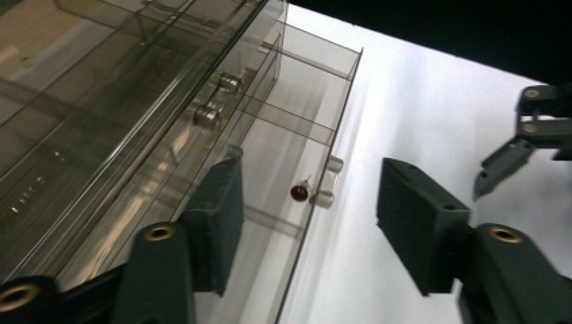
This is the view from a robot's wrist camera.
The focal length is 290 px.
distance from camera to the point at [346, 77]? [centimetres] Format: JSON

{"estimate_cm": 24}

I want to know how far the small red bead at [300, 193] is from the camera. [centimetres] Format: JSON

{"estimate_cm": 18}

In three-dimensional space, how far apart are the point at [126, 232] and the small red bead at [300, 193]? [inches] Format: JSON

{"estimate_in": 4}

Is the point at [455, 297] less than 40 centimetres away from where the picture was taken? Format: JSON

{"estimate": true}

